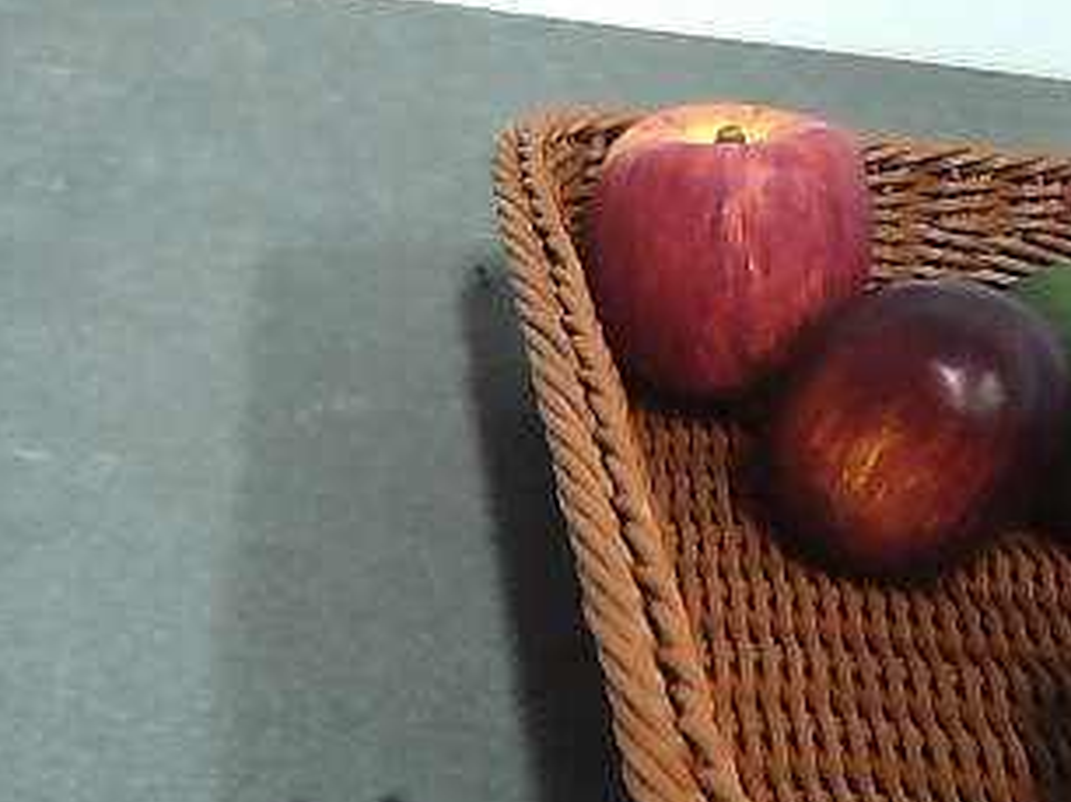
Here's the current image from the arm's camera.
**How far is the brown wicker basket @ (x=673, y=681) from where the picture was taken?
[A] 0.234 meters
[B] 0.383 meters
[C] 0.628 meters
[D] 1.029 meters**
[A] 0.234 meters

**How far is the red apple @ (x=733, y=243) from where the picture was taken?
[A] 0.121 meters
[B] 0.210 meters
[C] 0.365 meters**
[C] 0.365 meters

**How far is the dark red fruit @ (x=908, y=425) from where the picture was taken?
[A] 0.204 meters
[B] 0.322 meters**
[B] 0.322 meters

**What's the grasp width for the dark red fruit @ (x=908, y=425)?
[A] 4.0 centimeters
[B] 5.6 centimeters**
[B] 5.6 centimeters

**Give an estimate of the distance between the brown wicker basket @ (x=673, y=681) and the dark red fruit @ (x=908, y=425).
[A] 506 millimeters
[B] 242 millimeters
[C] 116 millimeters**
[C] 116 millimeters

